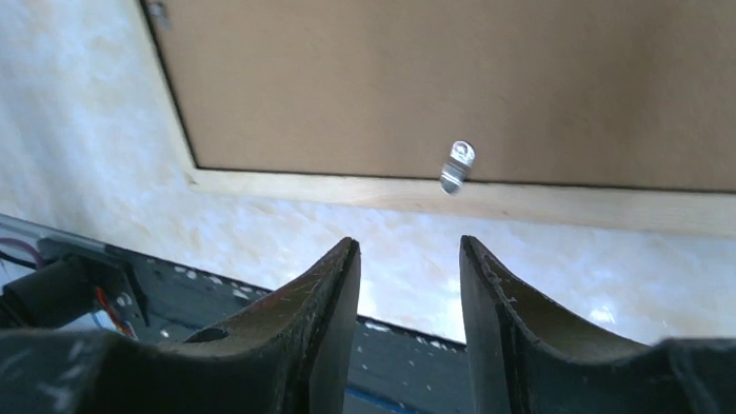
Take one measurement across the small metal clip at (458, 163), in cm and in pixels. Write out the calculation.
Actual span ≈ 2.3 cm
Edge pixels: (446, 193), (467, 142)
Span in pixels = √((467 − 446)² + (193 − 142)²) = 55 px
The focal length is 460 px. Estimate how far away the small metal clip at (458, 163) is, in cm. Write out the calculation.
Depth = focal length × actual span / span in pixels = 460 × 2.3 / 55 = 19.2 cm
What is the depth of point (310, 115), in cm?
22.0
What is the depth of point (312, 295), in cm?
9.2
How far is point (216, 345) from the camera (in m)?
0.061
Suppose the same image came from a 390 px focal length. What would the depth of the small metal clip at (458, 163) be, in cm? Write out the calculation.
Depth = focal length × actual span / span in pixels = 390 × 2.3 / 55 = 16.3 cm
